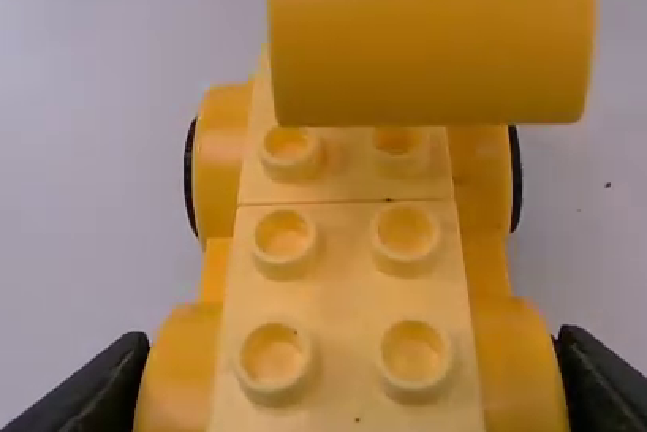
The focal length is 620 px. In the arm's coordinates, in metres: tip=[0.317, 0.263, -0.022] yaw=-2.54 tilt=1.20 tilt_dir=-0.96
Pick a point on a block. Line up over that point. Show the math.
Block: pixel (347, 407)
Spot straight below the gripper: (356, 366)
Error right in the picture ~ 0.000 m
Error up in the picture ~ -0.013 m
Picture right, in the arm's axes = (cos(yaw), sin(yaw)) = (cos(-2.54), sin(-2.54)) = (-0.824, -0.566)
Picture up, in the arm's axes = (-sin(yaw), cos(yaw)) = (0.566, -0.824)
Move = error right * picture right + error up * picture up = 0.000 * (-0.824, -0.566) + (-0.013) * (0.566, -0.824) = (-0.007, 0.011) m
Goal = tip + move = (0.317, 0.263) + (-0.007, 0.011) = (0.310, 0.274) m
Length of the move = sqrt((-0.007)**2 + 0.011**2) = 0.013 m
Already lined up (within 0.02 m)? 0.013 < 0.02, so yes
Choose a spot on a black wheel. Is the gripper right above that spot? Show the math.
Black wheel: pixel (516, 166)
Spot straight below the gripper: (356, 366)
Error right in the picture ~ 0.030 m
Error up in the picture ~ 0.035 m
Picture right, in the arm's axes = (cos(yaw), sin(yaw)) = (cos(-2.54), sin(-2.54)) = (-0.824, -0.566)
Picture up, in the arm's axes = (-sin(yaw), cos(yaw)) = (0.566, -0.824)
Move = error right * picture right + error up * picture up = 0.030 * (-0.824, -0.566) + 0.035 * (0.566, -0.824) = (-0.005, -0.046) m
Goal = tip + move = (0.317, 0.263) + (-0.005, -0.046) = (0.312, 0.217) m
Length of the move = sqrt((-0.005)**2 + (-0.046)**2) = 0.046 m
Lined up (within 0.02 m)? 0.046 >= 0.02, so no
